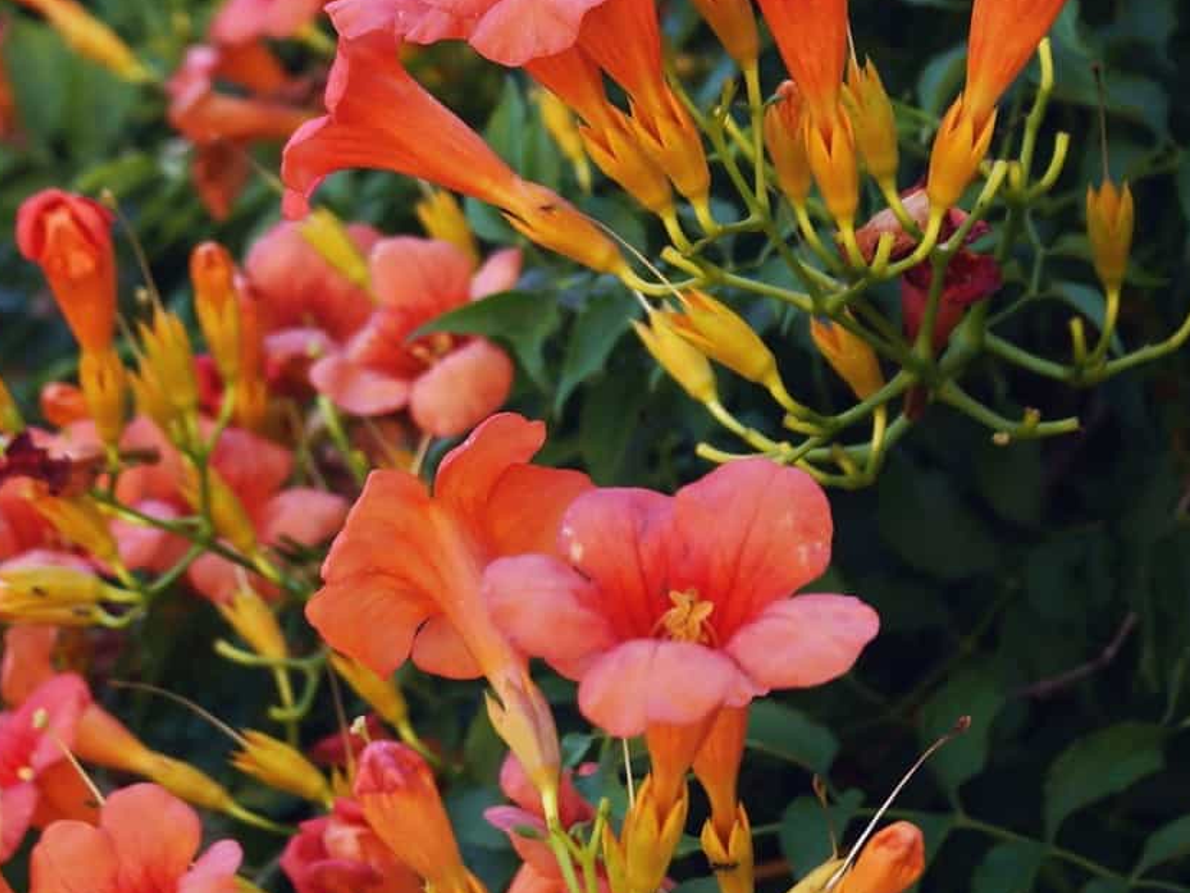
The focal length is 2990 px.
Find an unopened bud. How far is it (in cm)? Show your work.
Pixel: (870, 121)
Edges: (852, 59), (886, 187)
Size in the image = √((886 - 852)² + (187 - 59)²) = 132 px
Real size ≈ 2.6 cm
Depth = focal length × real size / size in the image = 2990 × 2.6 / 132 = 58.9 cm
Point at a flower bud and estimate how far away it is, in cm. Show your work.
Pixel: (74, 259)
Edges: (46, 190), (107, 347)
Size in the image = √((107 - 46)² + (347 - 190)²) = 168 px
Real size ≈ 3.9 cm
Depth = focal length × real size / size in the image = 2990 × 3.9 / 168 = 69.4 cm
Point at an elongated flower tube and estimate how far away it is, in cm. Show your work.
Pixel: (443, 566)
Edges: (484, 421), (539, 788)
Size in the image = √((539 - 484)² + (788 - 421)²) = 371 px
Real size ≈ 7.3 cm
Depth = focal length × real size / size in the image = 2990 × 7.3 / 371 = 58.8 cm
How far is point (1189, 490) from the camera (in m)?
0.699
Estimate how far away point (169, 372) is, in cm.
71.2
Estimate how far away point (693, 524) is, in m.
0.557
